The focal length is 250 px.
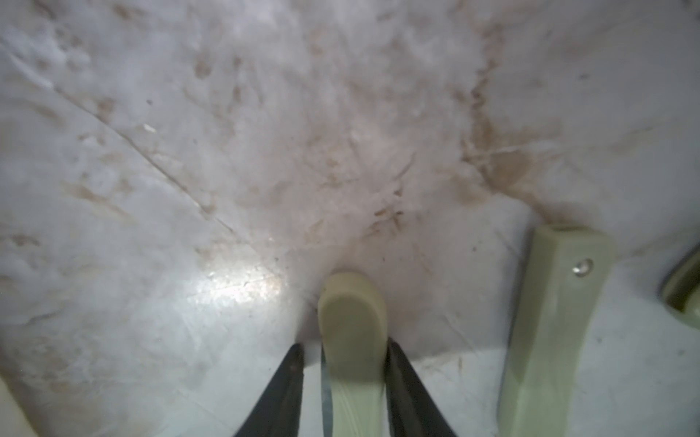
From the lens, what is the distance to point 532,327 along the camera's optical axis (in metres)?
0.083

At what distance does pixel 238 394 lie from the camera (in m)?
0.104

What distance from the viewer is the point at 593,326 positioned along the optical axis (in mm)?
92

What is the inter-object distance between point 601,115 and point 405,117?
55 mm

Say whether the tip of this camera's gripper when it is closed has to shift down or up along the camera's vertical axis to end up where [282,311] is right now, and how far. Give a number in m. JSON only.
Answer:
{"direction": "up", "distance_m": 0.019}

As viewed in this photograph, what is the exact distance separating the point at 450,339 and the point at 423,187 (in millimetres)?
58

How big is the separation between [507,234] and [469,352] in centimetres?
4.7

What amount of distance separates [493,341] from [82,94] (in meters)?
0.153

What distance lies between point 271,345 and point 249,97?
0.082 metres

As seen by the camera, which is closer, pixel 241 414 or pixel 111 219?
pixel 111 219

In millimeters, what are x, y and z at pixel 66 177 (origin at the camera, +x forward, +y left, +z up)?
(75, 85, 11)

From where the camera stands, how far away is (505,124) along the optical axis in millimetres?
70

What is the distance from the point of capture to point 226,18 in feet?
0.203

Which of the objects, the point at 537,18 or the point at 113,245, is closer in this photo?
the point at 537,18

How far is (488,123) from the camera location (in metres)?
0.069

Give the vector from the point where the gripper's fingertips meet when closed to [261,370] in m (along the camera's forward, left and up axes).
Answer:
(0.004, 0.035, -0.007)

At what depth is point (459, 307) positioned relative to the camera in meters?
0.090

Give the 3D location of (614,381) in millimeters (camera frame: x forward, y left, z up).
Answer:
(101, -111, -63)

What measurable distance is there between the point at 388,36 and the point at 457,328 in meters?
0.093

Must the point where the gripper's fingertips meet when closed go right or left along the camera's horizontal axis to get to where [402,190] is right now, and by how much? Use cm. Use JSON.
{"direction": "right", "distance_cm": 1.7}

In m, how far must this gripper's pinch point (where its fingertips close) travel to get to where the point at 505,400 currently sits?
0.066

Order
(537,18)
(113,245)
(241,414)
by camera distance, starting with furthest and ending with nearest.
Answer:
(241,414) → (113,245) → (537,18)

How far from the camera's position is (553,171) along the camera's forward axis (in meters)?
0.074

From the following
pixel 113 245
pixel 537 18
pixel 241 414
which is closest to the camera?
pixel 537 18

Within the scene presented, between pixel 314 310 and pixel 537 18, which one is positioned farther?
pixel 314 310

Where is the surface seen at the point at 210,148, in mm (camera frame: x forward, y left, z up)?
(72, 39, 19)

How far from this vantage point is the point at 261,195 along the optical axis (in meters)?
0.076
